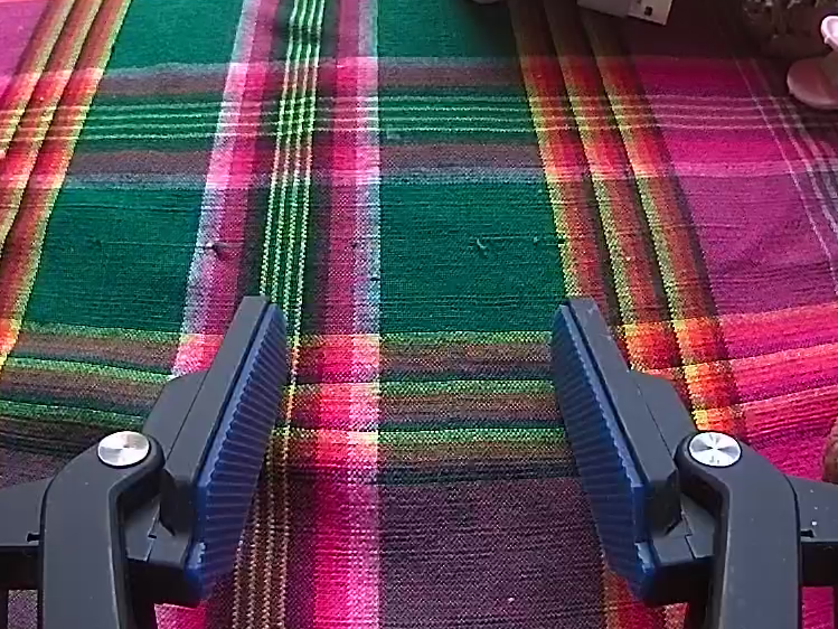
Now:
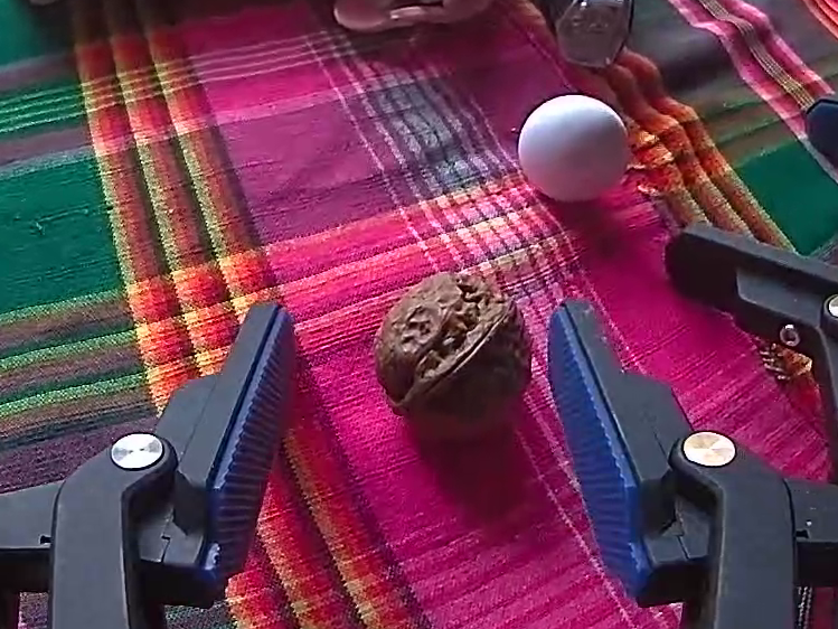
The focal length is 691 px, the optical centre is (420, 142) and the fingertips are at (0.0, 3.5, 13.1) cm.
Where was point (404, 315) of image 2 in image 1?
out of view
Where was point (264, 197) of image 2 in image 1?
[722, 264]
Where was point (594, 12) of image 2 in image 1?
out of view
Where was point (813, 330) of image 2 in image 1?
out of view
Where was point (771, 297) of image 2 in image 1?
out of view
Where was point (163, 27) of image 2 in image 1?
[615, 57]
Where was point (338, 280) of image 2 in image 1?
[784, 364]
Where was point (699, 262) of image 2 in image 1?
out of view
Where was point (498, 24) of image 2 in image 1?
out of view
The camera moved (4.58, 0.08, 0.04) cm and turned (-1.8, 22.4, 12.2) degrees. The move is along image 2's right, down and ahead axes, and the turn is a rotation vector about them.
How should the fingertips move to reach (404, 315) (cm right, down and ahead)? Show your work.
Match in image 1: out of view, so can't triangulate
Estimated depth ≈ 11.6 cm
Right of the camera = (x - centre x) · depth / focal length = (404 - 420) · 11.6 / 691 = -0.3 cm
Down from the camera = (y - centre y) · depth / focal length = (315 - 142) · 11.6 / 691 = 2.9 cm
Offset = (right, down, depth) - fingertips = (-0.3, 2.9, 11.6) - (0.0, 3.5, 13.1) = (-0.3, -0.6, -1.5) cm
Would closing now pinch that exact spot? yes
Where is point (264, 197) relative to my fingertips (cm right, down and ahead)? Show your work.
Match in image 1: (722, 264)
Lens distortion: too large to triangulate
Estimated depth ≈ 15.0 cm
Right of the camera = (x - centre x) · depth / focal length = (264 - 420) · 15.0 / 691 = -3.4 cm
Down from the camera = (y - centre y) · depth / focal length = (197 - 142) · 15.0 / 691 = 1.2 cm
Offset = (right, down, depth) - fingertips = (-3.4, 1.2, 15.0) - (0.0, 3.5, 13.1) = (-3.4, -2.3, 1.9) cm
Would closing now pinch that exact spot? no
